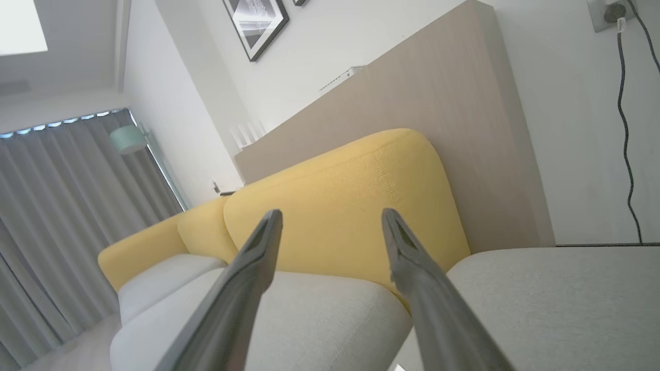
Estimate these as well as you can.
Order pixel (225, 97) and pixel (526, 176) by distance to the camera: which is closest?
pixel (526, 176)
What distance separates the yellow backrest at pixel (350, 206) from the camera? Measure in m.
roughly 0.66 m
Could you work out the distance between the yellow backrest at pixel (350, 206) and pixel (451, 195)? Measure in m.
roughly 0.32 m
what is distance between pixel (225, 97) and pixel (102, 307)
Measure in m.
roughly 2.55 m
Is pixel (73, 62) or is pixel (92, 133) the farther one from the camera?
pixel (92, 133)
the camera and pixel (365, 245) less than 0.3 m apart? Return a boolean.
false
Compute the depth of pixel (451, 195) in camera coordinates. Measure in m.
roughly 0.75 m
